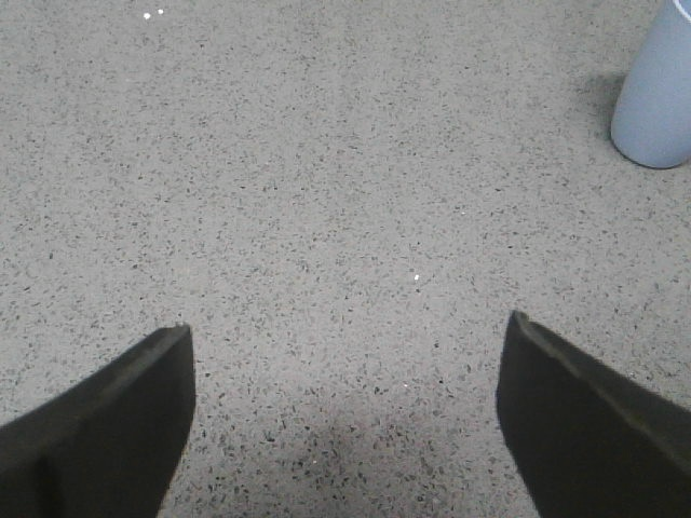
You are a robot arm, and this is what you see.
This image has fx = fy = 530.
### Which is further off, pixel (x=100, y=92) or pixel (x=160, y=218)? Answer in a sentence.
Looking at pixel (x=100, y=92) and pixel (x=160, y=218), the one further back is pixel (x=100, y=92).

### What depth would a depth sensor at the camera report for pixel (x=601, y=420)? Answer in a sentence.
The distance between the lens and pixel (x=601, y=420) is 7.9 centimeters.

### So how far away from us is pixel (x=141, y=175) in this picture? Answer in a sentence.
Pixel (x=141, y=175) sits 33.9 centimeters from the camera.

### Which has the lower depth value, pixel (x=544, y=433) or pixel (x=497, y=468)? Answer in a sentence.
Comparing pixel (x=544, y=433) and pixel (x=497, y=468), the smaller distance from the camera belongs to pixel (x=544, y=433).

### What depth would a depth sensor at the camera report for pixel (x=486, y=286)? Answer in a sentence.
From where the picture was taken, pixel (x=486, y=286) is about 30.5 centimeters away.

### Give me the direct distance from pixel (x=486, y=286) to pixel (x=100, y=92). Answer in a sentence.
The segment joining pixel (x=486, y=286) and pixel (x=100, y=92) has a length of 29.6 centimeters.

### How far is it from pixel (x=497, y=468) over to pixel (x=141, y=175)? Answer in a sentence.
The actual distance between pixel (x=497, y=468) and pixel (x=141, y=175) is close to 26.5 centimeters.

